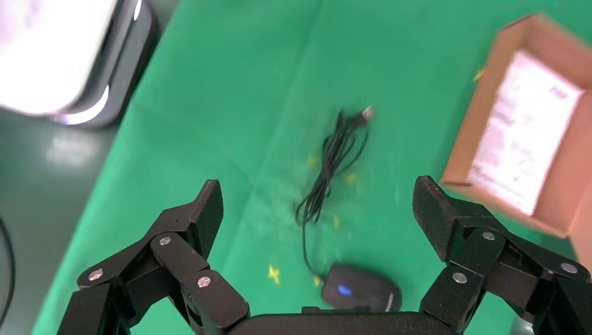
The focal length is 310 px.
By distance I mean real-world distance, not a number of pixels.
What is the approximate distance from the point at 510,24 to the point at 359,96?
24.1 cm

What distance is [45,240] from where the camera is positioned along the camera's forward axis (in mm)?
315

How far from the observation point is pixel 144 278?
9.3 cm

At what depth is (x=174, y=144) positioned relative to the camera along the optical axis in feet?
1.096

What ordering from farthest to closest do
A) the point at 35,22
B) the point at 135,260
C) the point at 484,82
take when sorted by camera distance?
the point at 484,82, the point at 35,22, the point at 135,260

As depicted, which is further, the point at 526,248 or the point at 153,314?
the point at 153,314

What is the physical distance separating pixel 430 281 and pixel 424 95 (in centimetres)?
25.5

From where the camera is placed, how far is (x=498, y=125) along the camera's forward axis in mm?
434

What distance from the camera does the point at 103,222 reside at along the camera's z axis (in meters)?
0.321

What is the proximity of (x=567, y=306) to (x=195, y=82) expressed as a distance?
0.343 meters

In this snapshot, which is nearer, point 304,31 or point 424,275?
point 304,31

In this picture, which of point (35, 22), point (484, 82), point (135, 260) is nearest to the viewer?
point (135, 260)

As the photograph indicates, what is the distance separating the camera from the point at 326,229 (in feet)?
1.251

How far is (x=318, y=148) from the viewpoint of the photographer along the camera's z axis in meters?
0.374

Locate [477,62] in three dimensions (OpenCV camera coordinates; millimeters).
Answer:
(252, -152, 423)

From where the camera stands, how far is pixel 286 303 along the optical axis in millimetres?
373

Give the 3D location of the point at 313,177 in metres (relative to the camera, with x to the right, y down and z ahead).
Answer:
(0.019, 0.008, 0.374)

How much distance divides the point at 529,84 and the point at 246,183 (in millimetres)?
435

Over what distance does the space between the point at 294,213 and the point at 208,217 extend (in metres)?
0.249

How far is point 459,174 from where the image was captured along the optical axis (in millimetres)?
398

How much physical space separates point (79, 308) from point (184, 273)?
0.083 ft

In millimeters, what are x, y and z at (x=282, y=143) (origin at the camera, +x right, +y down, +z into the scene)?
(-19, -33, 363)

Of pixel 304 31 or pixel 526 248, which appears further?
pixel 304 31
